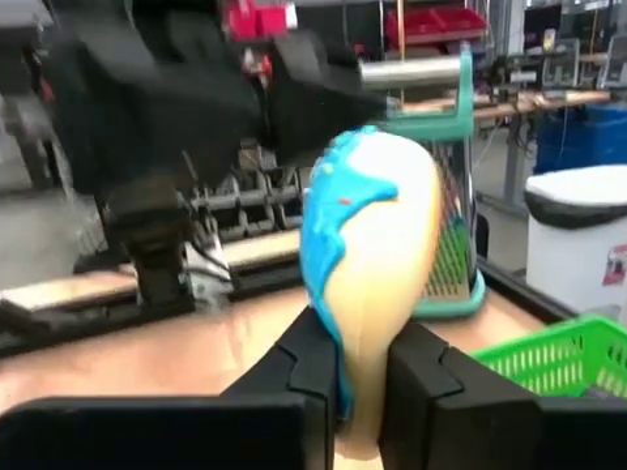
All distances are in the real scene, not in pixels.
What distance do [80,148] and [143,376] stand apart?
31.4cm

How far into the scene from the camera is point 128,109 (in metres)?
0.145

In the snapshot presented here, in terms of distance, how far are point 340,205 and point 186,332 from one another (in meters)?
0.420

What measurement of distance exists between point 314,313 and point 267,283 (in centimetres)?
43.4

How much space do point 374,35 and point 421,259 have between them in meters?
4.767

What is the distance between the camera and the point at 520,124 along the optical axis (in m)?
2.725

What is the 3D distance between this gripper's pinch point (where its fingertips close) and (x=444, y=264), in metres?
0.347

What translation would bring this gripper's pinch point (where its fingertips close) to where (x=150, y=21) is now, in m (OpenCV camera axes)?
(-0.082, -0.115, 0.079)

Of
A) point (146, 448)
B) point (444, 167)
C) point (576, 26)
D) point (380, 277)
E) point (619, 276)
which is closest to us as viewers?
point (146, 448)

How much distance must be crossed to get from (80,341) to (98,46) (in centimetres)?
41.3

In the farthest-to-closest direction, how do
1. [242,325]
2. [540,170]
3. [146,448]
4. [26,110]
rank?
1. [540,170]
2. [242,325]
3. [26,110]
4. [146,448]

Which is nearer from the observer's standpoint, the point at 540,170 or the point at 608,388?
the point at 608,388

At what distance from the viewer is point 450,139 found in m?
0.384

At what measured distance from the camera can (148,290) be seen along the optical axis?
1.588 feet

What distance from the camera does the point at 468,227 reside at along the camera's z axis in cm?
42.1

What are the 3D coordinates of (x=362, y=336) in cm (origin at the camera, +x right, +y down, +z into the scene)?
(0.9, 1.9, 8.0)

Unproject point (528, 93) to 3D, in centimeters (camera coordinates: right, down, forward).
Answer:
(129.4, -85.4, 255.8)

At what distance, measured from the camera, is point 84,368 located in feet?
1.376

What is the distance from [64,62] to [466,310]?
0.400m

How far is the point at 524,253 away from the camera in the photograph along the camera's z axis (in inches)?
89.38

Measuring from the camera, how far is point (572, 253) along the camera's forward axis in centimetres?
148.0

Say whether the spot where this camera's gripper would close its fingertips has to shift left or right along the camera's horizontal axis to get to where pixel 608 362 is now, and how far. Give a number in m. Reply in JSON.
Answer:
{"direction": "right", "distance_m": 0.218}

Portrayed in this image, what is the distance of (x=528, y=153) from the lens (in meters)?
2.855

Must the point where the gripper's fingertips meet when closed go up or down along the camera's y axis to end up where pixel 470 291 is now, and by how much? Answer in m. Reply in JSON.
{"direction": "down", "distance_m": 0.041}

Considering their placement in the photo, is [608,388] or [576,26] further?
[576,26]

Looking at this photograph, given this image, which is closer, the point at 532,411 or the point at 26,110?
the point at 532,411

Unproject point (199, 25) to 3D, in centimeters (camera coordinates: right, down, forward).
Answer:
(-5.5, -10.0, 20.0)
